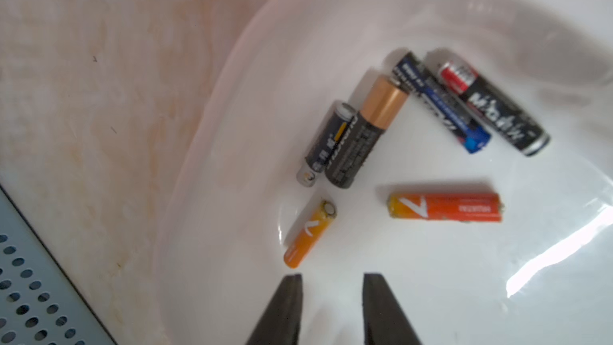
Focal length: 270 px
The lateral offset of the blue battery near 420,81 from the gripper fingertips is 33 mm to the right.
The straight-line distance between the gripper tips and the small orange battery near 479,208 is 62 mm.
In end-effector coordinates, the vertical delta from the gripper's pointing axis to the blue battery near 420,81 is 60 mm up.
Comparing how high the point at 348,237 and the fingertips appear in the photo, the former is higher.
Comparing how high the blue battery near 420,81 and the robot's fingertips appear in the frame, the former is higher.
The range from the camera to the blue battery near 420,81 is 98 mm.
